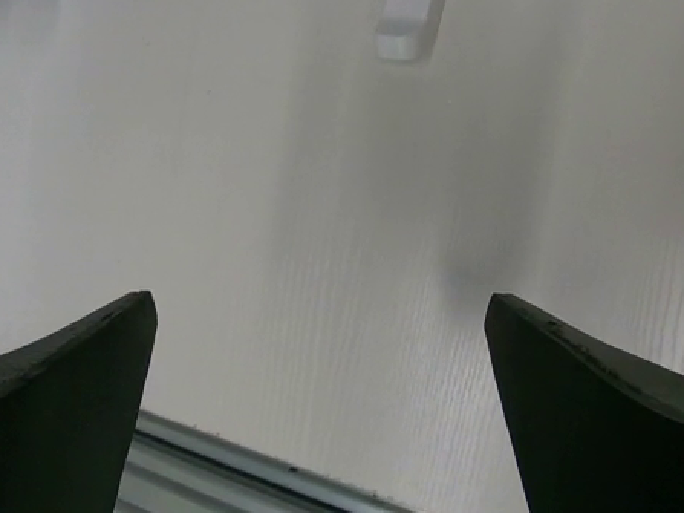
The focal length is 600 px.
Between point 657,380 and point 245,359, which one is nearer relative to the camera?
point 657,380

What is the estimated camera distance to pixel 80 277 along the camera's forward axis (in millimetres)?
459

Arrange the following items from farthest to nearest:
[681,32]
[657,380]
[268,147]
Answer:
[268,147], [681,32], [657,380]

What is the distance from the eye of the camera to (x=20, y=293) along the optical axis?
48.1cm

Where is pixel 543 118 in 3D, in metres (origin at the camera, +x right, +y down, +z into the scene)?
(0.116, -0.081, 0.351)

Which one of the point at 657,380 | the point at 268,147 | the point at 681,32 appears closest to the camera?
the point at 657,380

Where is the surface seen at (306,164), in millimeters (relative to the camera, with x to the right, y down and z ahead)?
(-26, -63, 398)

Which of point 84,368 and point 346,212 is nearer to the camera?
point 84,368

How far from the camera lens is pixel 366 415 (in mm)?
386

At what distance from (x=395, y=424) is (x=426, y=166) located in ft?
0.535

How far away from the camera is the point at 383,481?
383 millimetres

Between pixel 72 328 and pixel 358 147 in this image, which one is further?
pixel 358 147

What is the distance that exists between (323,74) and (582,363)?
0.328 meters

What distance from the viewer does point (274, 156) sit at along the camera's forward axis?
40.5 centimetres

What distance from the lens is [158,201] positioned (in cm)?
43.5

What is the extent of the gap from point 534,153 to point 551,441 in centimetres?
26.7

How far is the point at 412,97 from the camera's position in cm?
37.5

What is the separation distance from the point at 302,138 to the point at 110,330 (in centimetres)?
29.7

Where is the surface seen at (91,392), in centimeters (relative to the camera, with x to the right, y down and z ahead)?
(-4.7, 2.5, 10.8)

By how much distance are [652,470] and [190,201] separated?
1.255 ft

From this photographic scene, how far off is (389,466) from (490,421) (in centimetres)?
7.0

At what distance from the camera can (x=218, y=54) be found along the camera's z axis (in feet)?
1.373

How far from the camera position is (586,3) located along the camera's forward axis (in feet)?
1.128
